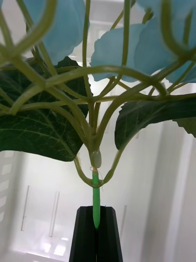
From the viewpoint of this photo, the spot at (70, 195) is 256 millimetres away.
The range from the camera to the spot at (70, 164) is 258 millimetres.
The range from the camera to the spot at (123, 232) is 250 millimetres.
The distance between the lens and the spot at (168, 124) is 247 millimetres.
